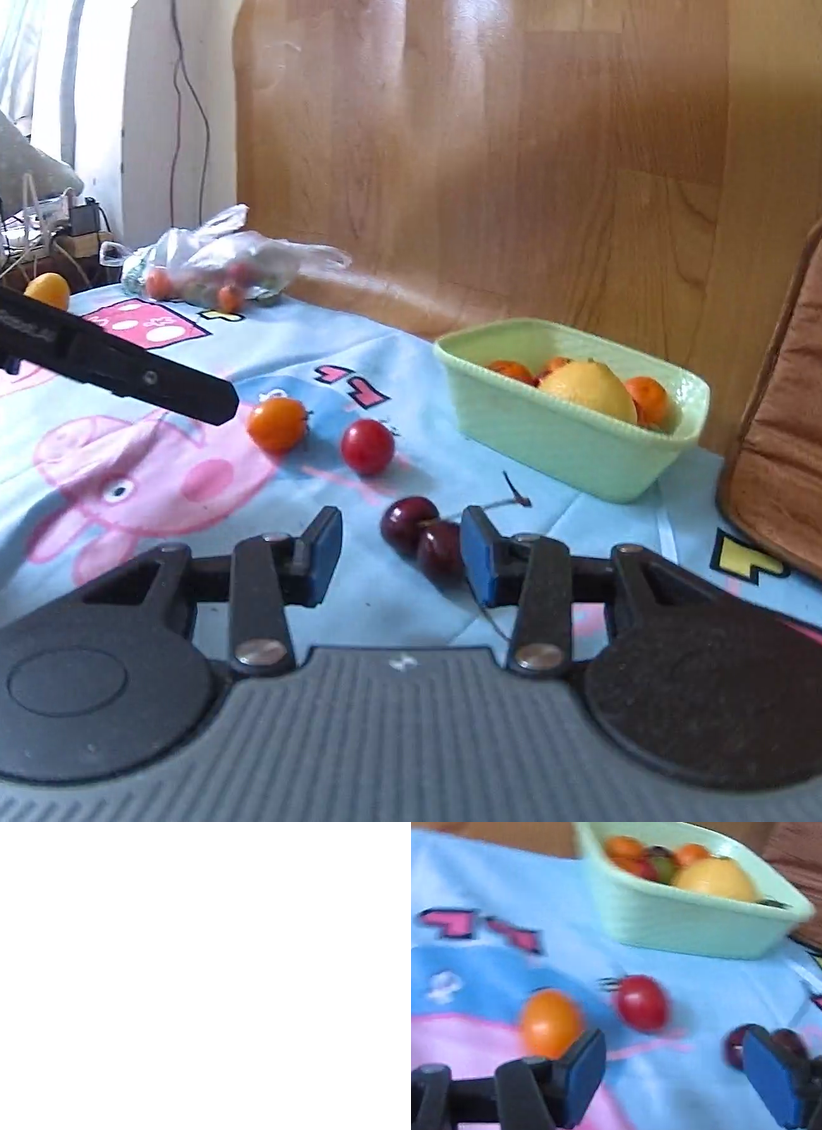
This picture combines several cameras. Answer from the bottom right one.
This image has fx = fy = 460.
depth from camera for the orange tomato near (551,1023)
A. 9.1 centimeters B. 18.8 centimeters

B

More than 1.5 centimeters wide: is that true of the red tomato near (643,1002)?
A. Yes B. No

A

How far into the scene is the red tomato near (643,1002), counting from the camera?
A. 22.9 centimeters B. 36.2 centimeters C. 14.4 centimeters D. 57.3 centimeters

A

